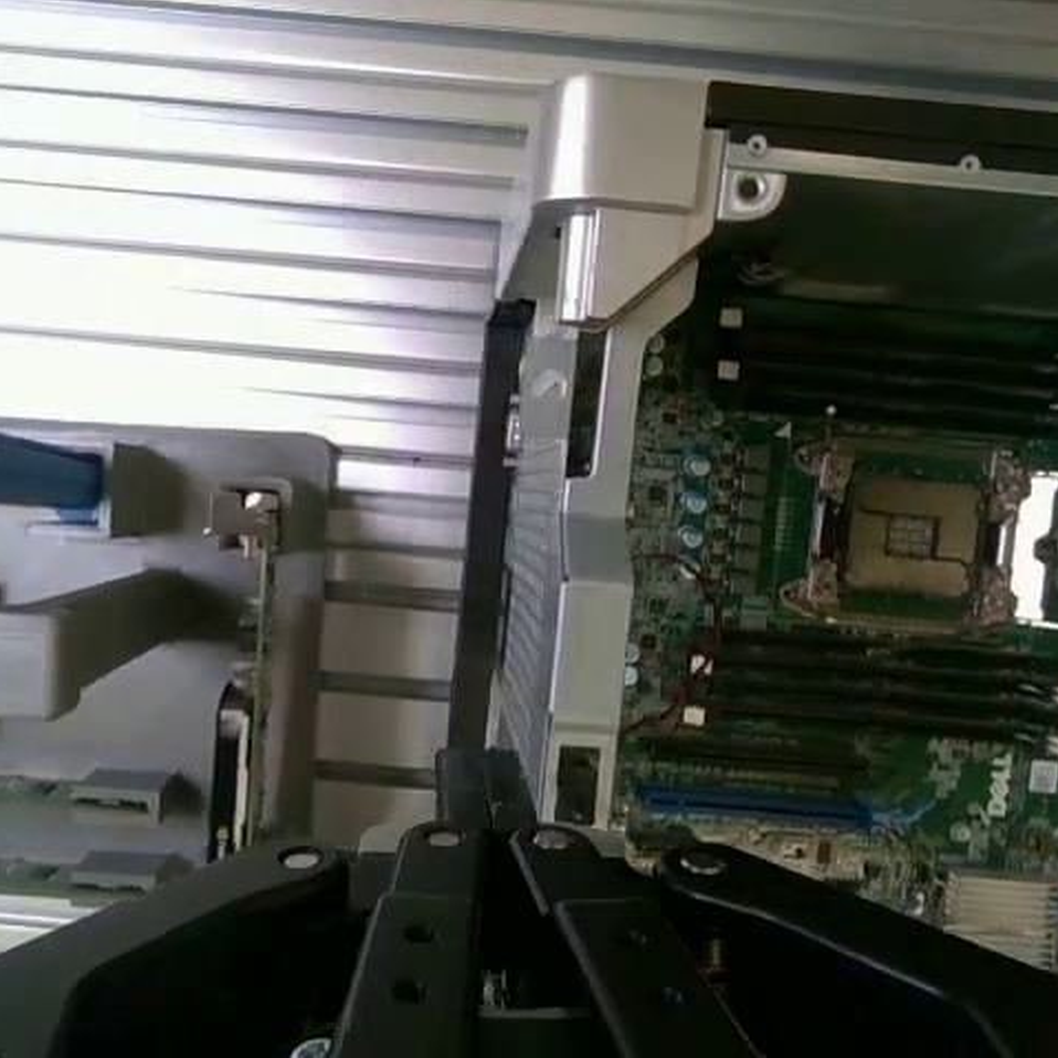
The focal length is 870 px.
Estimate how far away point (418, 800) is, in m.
0.381
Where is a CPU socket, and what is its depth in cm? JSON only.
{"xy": [911, 522], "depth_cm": 35.0}
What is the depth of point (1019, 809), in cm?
35.6
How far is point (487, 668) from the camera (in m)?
0.361
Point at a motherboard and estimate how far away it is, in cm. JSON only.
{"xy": [871, 659], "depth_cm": 35.3}
